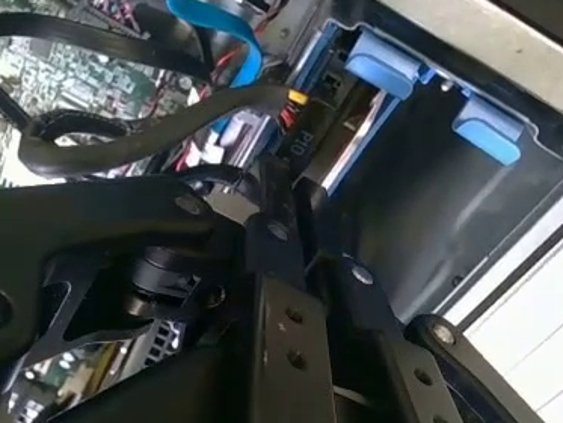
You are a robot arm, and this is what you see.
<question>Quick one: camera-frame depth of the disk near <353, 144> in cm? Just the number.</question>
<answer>15.7</answer>
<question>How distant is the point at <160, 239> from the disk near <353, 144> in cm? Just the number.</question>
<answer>7.0</answer>
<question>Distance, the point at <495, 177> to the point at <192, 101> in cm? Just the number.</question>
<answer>16.4</answer>
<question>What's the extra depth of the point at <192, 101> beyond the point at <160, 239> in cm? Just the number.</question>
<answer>19.1</answer>
